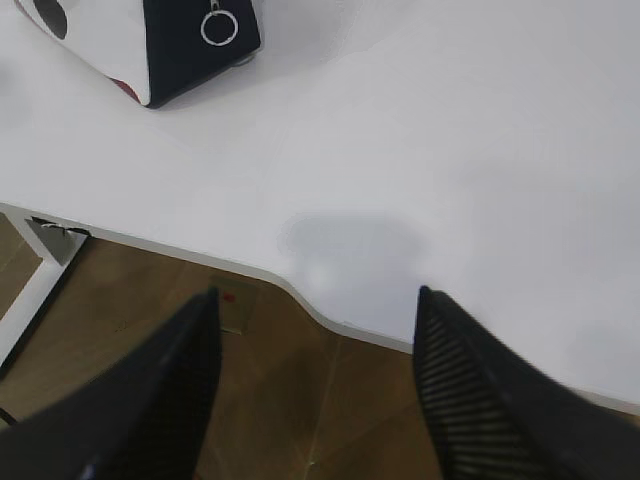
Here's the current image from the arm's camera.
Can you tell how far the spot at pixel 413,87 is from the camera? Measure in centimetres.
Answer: 47.5
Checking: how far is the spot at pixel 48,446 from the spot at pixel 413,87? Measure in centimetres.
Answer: 45.9
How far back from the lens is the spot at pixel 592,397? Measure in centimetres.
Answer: 31.9
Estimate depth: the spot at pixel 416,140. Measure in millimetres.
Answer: 435
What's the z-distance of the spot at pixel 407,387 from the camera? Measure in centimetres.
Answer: 114.7
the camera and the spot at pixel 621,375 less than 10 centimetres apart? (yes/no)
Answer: no
